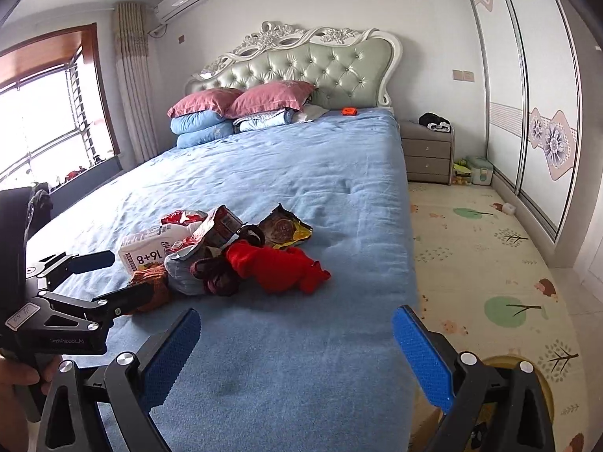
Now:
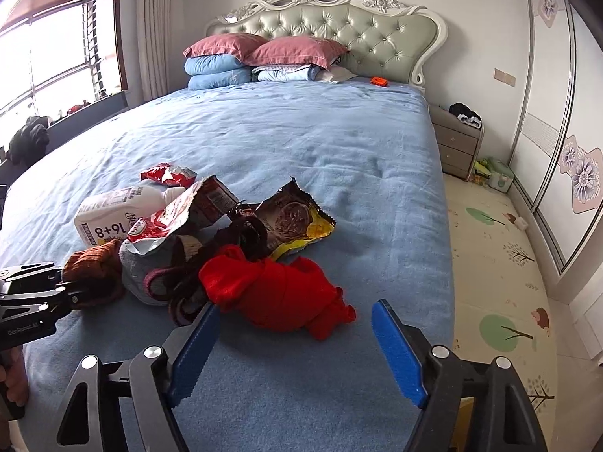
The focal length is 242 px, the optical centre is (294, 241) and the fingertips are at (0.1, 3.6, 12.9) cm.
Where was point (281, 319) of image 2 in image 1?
[279, 278]
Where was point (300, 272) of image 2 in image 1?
[289, 253]
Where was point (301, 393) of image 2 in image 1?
[299, 325]
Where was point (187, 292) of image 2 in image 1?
[219, 271]
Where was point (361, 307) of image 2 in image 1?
[335, 272]
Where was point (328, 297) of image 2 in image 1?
[307, 263]
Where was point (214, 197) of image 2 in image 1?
[226, 221]
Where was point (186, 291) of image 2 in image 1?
[218, 270]
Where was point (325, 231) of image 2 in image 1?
[306, 234]
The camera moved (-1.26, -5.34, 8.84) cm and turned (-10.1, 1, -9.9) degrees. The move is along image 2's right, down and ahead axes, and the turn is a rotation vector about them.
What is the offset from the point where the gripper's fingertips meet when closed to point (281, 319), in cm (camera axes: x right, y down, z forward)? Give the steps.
In image 1: (279, 278)
Lens distortion: small
Without the rotation = (279, 278) rotated by (10.1, -1, 9.9) degrees = (273, 232)
Shift in y = 232 - 319 = -87 px
Pixels from centre = 232 - 241 = -9 px
Depth = (focal length * move down - pixels from centre * move ahead) / shift = (242 * (-5.34) - (-9) * 8.84) / (-87) = (-1292.28 - (-79.56)) / (-87) = -1212.72 / (-87) = 13.9 cm
Right of the camera = (x - centre x) * depth / focal length = (281 - 294) * 13.9 / 242 = -0.7 cm
Down from the camera = (y - centre y) * depth / focal length = (319 - 241) * 13.9 / 242 = 4.5 cm
From the fingertips = (right, down, depth) - fingertips = (-0.7, 4.5, 13.9) - (0.1, 3.6, 12.9) = (-0.8, 0.9, 1.0) cm
If I closed now, would that point be between the fingertips? maybe
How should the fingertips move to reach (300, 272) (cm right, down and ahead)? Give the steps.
In image 1: (289, 253)
Lens distortion: small
Without the rotation = (289, 253) rotated by (10.1, -1, 9.9) degrees = (286, 209)
Shift in y = 209 - 272 = -63 px
Pixels from centre = 209 - 241 = -32 px
Depth = (focal length * move down - pixels from centre * move ahead) / shift = (242 * (-5.34) - (-32) * 8.84) / (-63) = (-1292.28 - (-282.88)) / (-63) = -1009.4 / (-63) = 16.0 cm
Right of the camera = (x - centre x) * depth / focal length = (300 - 294) * 16.0 / 242 = 0.4 cm
Down from the camera = (y - centre y) * depth / focal length = (272 - 241) * 16.0 / 242 = 2.0 cm
From the fingertips = (right, down, depth) - fingertips = (0.4, 2.0, 16.0) - (0.1, 3.6, 12.9) = (0.3, -1.6, 3.1) cm
If I closed now, would that point be between the fingertips? no
